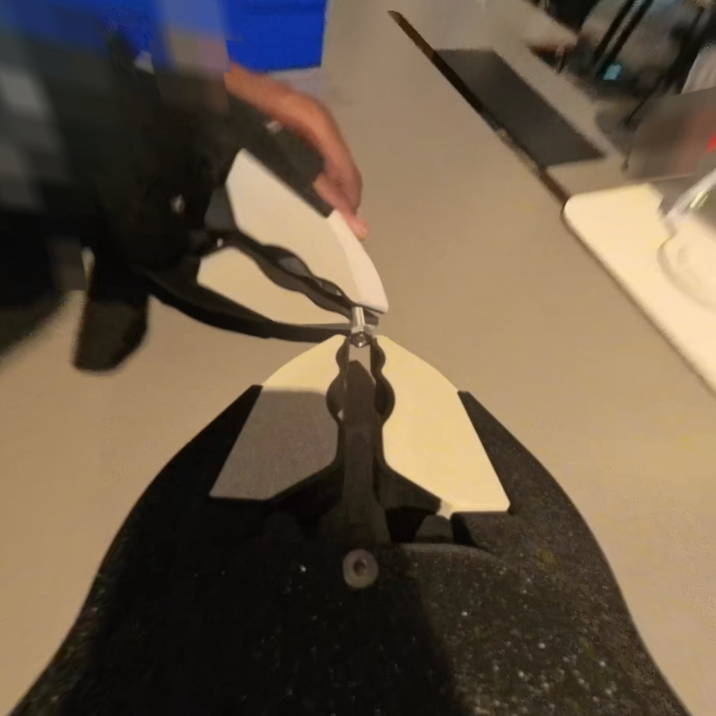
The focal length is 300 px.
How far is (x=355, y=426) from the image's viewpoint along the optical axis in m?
0.17

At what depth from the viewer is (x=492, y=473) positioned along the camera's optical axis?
0.222 ft

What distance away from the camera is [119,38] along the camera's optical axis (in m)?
0.10

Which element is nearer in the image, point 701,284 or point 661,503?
point 661,503

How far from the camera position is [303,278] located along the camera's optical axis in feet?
0.51

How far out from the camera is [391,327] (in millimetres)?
203

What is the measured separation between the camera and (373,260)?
0.746 ft

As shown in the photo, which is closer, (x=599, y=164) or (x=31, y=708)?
(x=31, y=708)

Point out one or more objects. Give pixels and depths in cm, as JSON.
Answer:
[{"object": "white board", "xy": [639, 252], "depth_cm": 26.0}, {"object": "grey table", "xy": [446, 233], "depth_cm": 24.9}, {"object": "bolt", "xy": [356, 320], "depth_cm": 14.6}, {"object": "black mat", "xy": [515, 108], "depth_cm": 35.6}]

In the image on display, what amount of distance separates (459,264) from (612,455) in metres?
0.16

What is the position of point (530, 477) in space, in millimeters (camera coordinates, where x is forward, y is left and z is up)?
(67, -39, -27)

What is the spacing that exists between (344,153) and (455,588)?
17.5 cm

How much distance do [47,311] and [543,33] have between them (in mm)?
2851

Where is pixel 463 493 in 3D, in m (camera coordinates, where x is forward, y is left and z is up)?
(0.064, -0.022, -0.029)

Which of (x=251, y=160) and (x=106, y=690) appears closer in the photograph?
(x=106, y=690)

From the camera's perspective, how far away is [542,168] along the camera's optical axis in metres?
0.31

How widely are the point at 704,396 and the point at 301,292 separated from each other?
27.4cm

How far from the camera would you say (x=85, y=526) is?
0.454 ft
